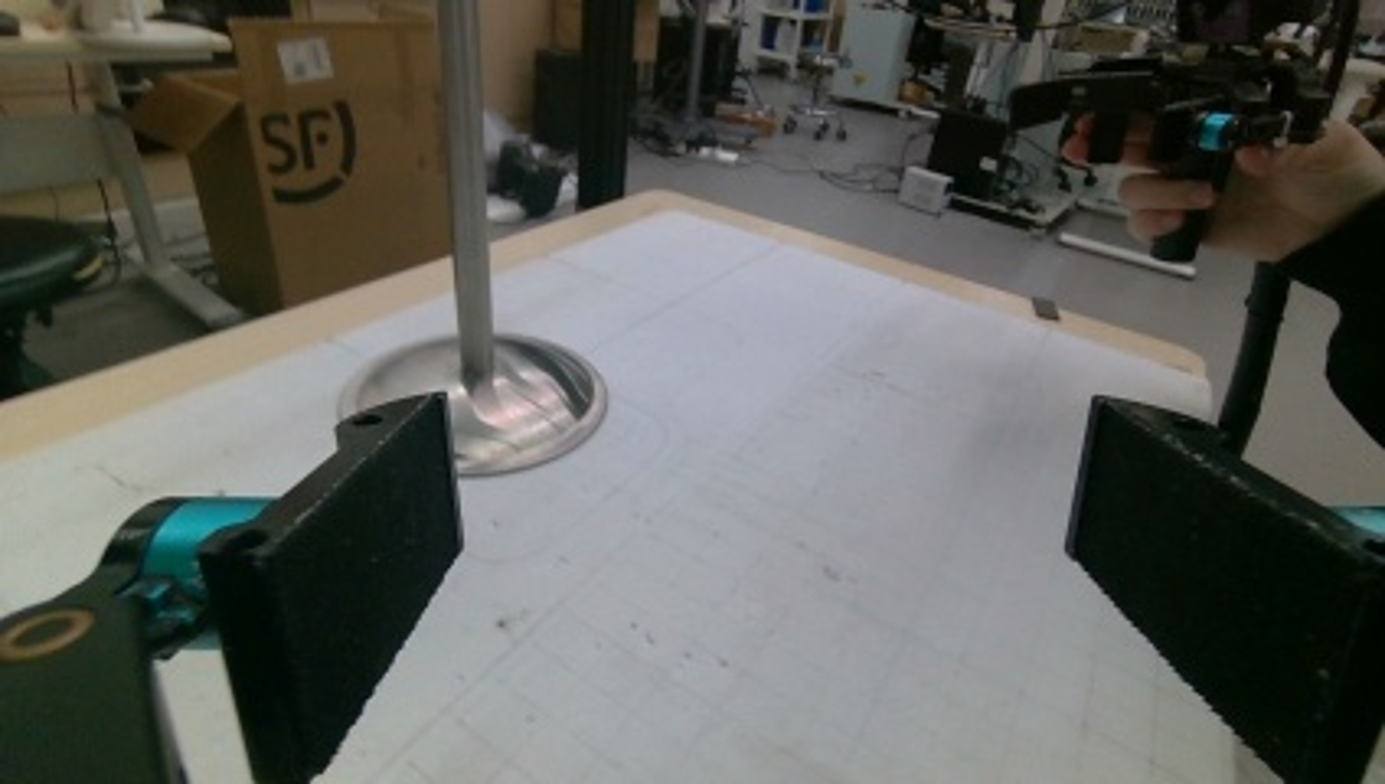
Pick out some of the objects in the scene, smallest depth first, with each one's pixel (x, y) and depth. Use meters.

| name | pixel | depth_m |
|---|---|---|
| silver metal stand | [517, 403] | 0.404 |
| black stool | [40, 259] | 0.924 |
| brown cardboard box | [318, 164] | 1.595 |
| black computer tower | [968, 148] | 3.038 |
| black computer tower | [556, 102] | 3.290 |
| black computer tower | [674, 50] | 3.927 |
| black stool | [821, 66] | 4.653 |

